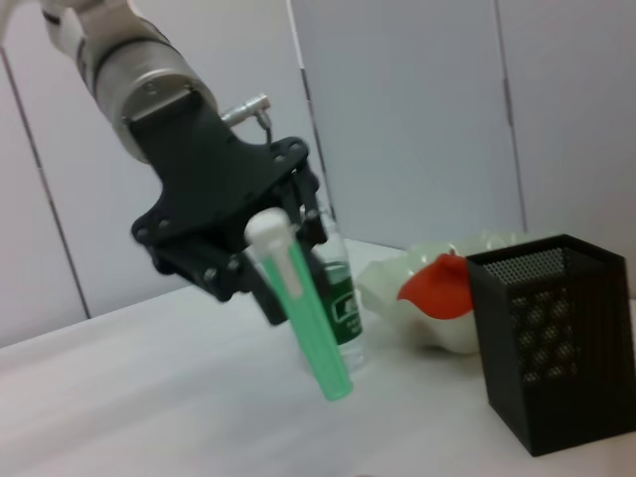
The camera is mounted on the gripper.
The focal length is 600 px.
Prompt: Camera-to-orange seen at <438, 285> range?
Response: 51 centimeters

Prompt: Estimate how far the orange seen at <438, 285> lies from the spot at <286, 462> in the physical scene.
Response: 19 centimeters

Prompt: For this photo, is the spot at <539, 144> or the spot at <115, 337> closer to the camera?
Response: The spot at <539, 144>

